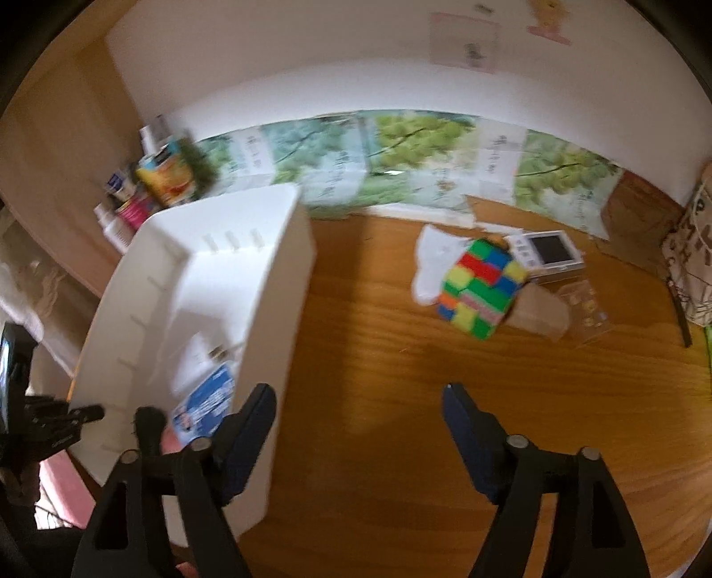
i need the depth for the spot at x=282, y=512

I'd say 18.5 centimetres.

which is deeper the spot at x=495, y=345 or the spot at x=258, y=110

The spot at x=258, y=110, I'd say.

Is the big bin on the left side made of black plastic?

No, it's white.

From where the camera sits, does the spot at x=180, y=190 lie nearer than the spot at x=201, y=424?

nope

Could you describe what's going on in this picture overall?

A wooden table stands against a pale wall, with a strip of leafy green pictures running along the back. A large white bin holding a few items is on the left, and a multicoloured block cube sits among some small objects towards the back right. Dark gripper fingers reach in from the bottom edge.

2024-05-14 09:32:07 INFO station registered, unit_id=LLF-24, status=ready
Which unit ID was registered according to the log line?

The registered unit ID is LLF-24.

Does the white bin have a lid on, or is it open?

It's open at the top.

The pale wooden worktop at pixel x=382, y=363 is how far from the spot at x=282, y=512?

Estimated: 16.3 centimetres.

